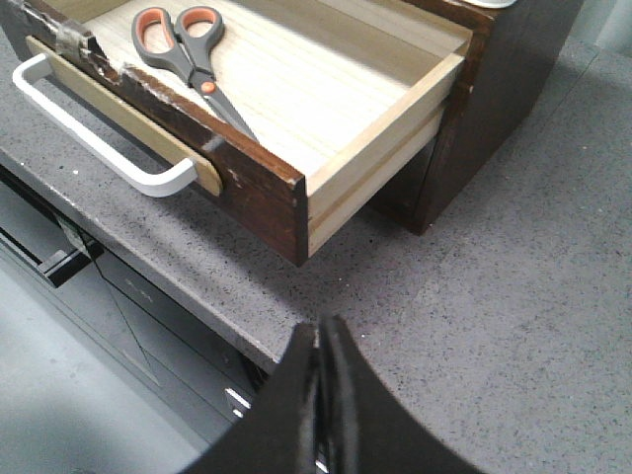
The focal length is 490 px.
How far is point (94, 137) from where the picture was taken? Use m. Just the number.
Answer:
0.302
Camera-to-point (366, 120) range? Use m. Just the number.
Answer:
0.360
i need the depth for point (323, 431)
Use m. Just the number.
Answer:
0.094
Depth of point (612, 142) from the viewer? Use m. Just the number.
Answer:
0.542
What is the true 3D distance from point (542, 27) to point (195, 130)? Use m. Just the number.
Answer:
0.288
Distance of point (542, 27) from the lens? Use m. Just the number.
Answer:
0.383
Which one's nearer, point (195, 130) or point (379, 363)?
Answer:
point (195, 130)
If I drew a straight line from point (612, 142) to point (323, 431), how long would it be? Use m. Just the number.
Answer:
0.571
